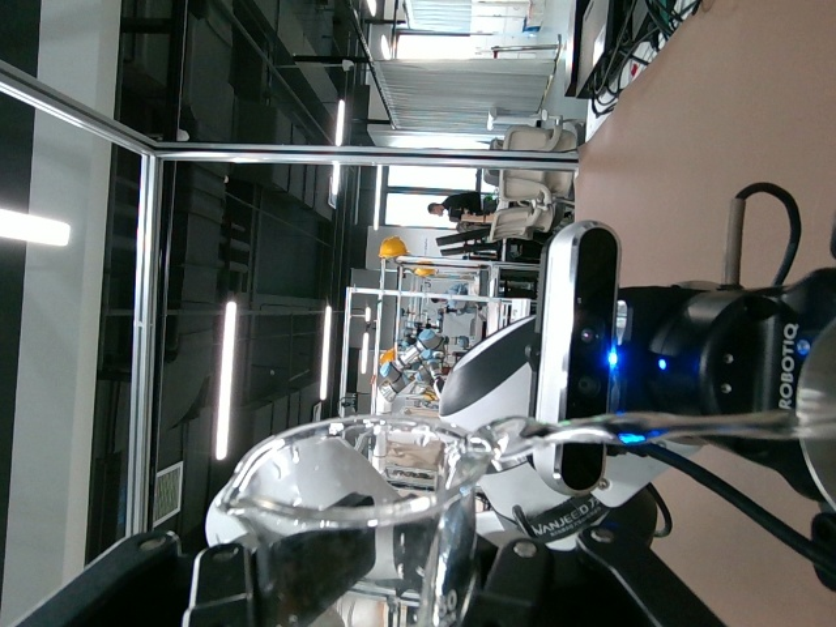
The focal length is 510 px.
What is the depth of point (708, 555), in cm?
51.9
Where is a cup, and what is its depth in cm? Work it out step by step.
Location: (355, 508)
Opposite edges: (241, 521), (474, 521)
Size in pixels = 474 − 241 = 233 px
Physical size ≈ 5.0 cm
Depth = focal length × physical size ÷ size in pixels = 510 × 5.0 ÷ 233 = 10.9 cm
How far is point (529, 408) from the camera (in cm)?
22.5
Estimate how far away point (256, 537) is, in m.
0.105
